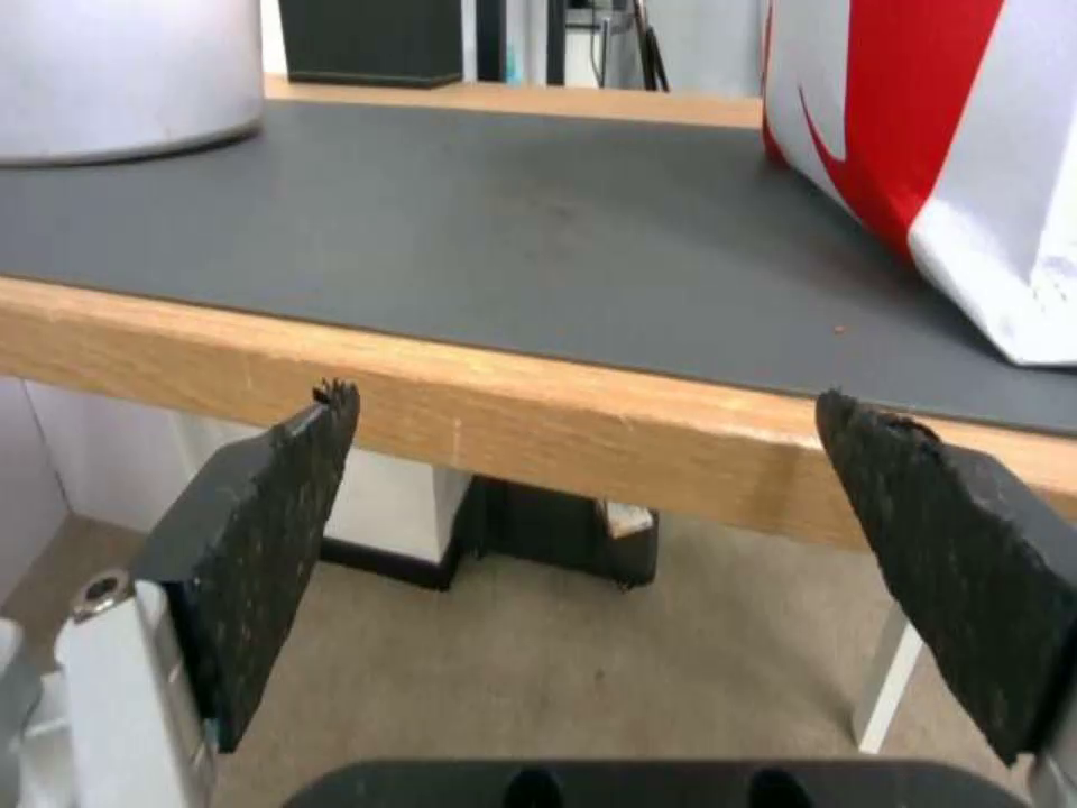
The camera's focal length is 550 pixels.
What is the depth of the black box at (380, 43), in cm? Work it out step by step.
Physical span ≈ 22.7 cm
Edges: (285, 43), (461, 43)
Span in pixels = 461 - 285 = 176 px
Depth = focal length × physical span / span in pixels = 550 × 22.7 / 176 = 70.9 cm
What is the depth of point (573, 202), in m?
0.31
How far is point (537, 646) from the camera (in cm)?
108.1
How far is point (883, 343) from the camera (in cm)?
18.4
